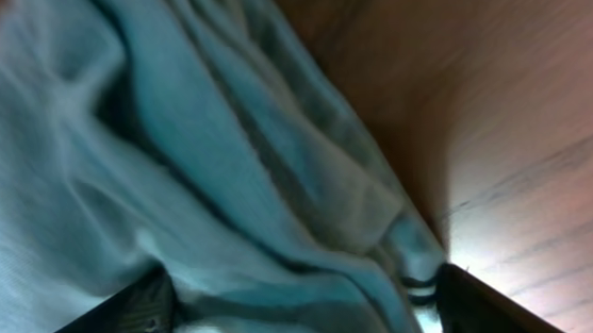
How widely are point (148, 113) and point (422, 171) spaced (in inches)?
2.53

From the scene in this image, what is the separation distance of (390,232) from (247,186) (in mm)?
37

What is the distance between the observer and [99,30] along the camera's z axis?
69mm

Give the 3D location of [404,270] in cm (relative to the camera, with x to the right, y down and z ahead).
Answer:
(2.9, 2.8, 9.1)

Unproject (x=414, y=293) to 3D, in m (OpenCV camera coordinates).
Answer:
(0.032, 0.035, 0.093)

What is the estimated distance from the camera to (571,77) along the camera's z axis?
2.82 inches

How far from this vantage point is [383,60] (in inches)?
2.84

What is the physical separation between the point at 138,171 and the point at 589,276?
0.122 m

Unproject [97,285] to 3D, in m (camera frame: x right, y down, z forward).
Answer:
(-0.054, 0.033, 0.094)

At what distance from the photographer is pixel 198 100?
0.072 metres

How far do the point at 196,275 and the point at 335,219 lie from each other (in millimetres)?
39

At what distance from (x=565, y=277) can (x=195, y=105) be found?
0.109m

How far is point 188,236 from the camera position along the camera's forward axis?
0.270ft

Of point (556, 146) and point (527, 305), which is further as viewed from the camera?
point (527, 305)

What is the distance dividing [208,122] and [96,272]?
0.055m

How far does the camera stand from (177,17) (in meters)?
0.068

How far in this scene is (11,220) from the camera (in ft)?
0.290

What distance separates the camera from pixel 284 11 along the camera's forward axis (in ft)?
0.226

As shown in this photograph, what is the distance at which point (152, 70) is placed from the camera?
0.071 metres
